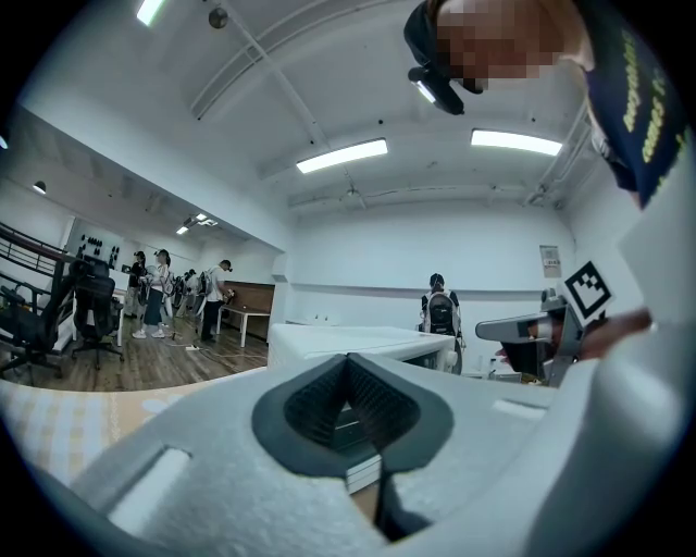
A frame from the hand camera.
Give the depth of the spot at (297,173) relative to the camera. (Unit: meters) 2.72
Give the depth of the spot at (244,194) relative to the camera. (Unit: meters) 2.44
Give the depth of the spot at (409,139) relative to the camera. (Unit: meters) 1.74
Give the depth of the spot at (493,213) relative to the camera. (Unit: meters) 2.28
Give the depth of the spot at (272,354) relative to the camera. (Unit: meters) 0.32
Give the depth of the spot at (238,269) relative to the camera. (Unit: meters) 4.38
